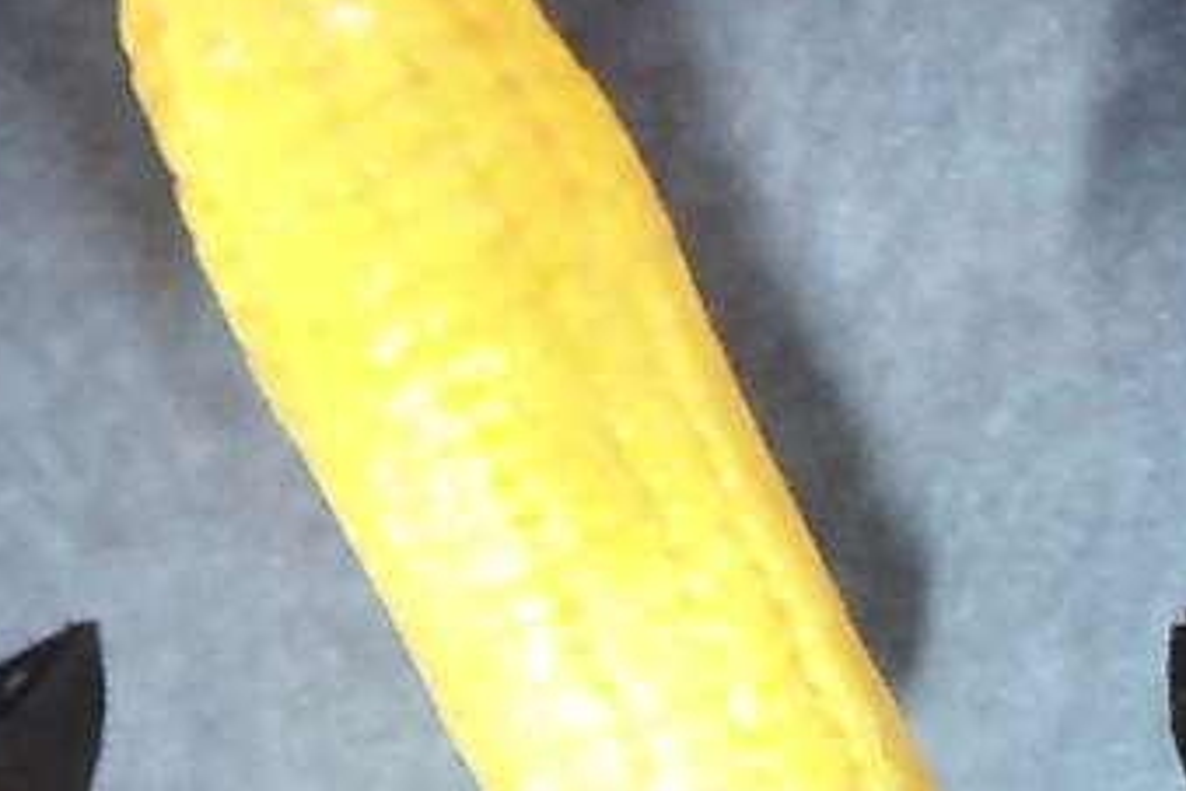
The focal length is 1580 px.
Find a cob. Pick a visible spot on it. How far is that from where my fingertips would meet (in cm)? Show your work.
Where the fingertips would meet: pixel (641, 669), depth ≈ 13.3 cm
Cob: pixel (526, 558), depth ≈ 13.5 cm
Ahead = object depth - fingertip depth = 13.5 - 13.3 = 0.2 cm
Right of the fingertips ≈ -1.0 cm
Down from the fingertips ≈ -0.9 cm
Distance = sqrt(ahead^2 + right^2 + down^2) = sqrt(0.2^2 + (-1.0)^2 + (-0.9)^2) = 1.4 cm
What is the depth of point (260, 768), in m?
0.180
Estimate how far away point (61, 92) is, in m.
0.154
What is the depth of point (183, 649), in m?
0.174
